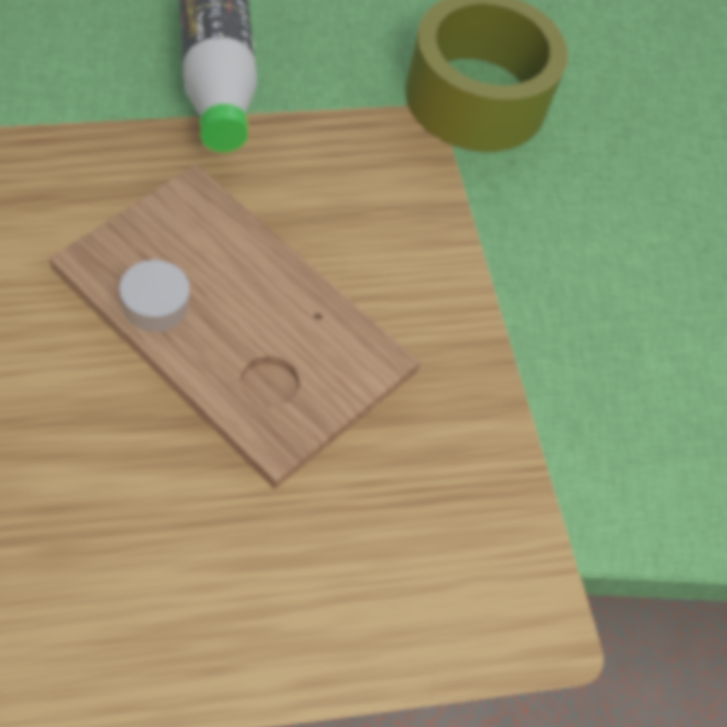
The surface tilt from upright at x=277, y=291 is 90 deg.
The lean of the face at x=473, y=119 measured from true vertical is 0 deg.
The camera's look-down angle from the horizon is 56 deg.
